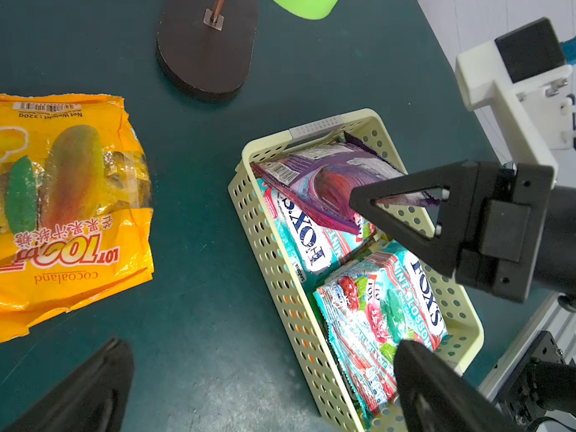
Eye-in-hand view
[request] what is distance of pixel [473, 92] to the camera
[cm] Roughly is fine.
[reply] 18
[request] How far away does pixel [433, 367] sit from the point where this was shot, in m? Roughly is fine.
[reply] 0.09
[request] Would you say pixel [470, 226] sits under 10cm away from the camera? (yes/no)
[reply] no
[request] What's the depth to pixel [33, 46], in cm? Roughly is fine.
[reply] 26
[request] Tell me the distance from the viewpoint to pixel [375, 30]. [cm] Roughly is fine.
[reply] 55
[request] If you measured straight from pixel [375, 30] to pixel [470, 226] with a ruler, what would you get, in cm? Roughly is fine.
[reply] 52
